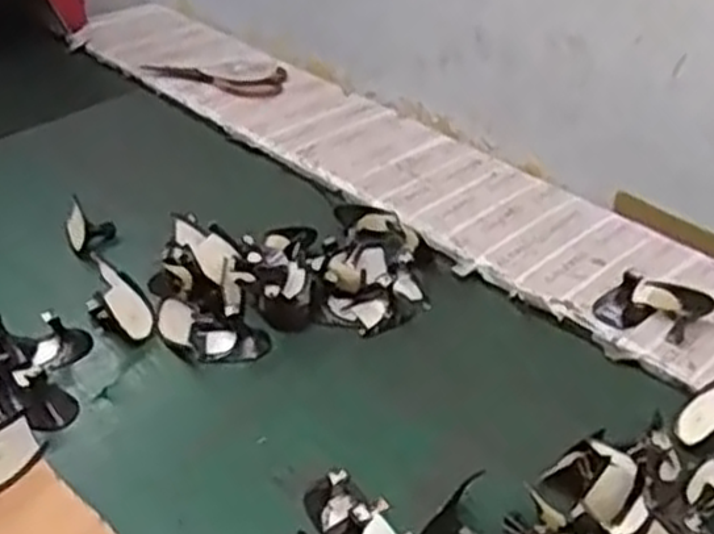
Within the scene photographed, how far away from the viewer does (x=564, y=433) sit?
874mm

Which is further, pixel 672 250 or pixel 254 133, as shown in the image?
pixel 254 133

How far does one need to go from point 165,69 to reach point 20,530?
2.842 ft

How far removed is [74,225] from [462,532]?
23.28 inches

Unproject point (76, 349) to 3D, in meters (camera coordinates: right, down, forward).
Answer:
(-0.274, 0.080, 0.936)

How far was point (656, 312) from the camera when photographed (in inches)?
37.84

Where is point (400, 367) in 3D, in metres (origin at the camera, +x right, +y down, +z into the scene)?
(0.042, 0.099, 0.943)

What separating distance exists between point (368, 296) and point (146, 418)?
0.846 feet

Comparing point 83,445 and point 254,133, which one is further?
point 254,133

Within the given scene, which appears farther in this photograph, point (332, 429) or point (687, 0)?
point (687, 0)

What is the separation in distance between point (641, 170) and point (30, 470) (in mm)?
1499

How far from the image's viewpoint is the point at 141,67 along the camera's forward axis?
142.5 centimetres

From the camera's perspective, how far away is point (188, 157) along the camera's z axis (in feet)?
4.233

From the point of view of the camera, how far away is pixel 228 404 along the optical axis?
0.892m

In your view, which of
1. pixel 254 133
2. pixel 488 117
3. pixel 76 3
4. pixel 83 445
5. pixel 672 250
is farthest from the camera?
pixel 488 117

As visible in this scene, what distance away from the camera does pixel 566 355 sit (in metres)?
0.946

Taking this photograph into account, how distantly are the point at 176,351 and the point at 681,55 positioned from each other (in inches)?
49.40

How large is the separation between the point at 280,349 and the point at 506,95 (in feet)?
4.324

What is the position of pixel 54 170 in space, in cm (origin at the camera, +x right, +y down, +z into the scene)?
(-40.2, -12.8, 127.5)

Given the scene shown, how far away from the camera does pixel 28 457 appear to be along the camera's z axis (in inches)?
31.91

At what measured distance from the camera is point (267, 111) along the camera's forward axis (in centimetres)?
132.4

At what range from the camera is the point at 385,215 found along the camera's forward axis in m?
1.092

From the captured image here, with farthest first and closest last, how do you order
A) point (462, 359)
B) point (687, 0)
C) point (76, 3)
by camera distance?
1. point (687, 0)
2. point (76, 3)
3. point (462, 359)
